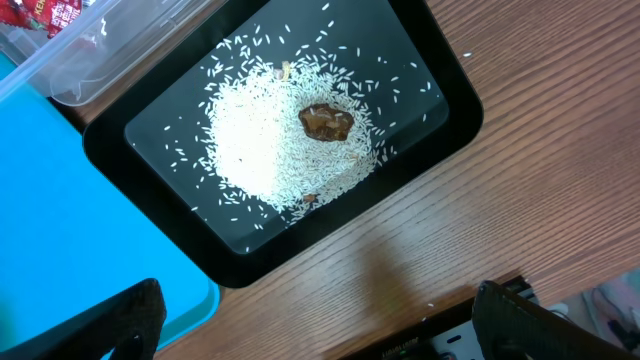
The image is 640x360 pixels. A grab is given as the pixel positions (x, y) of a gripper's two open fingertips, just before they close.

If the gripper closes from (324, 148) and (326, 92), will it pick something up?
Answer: Yes

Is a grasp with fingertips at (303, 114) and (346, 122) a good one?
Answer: No

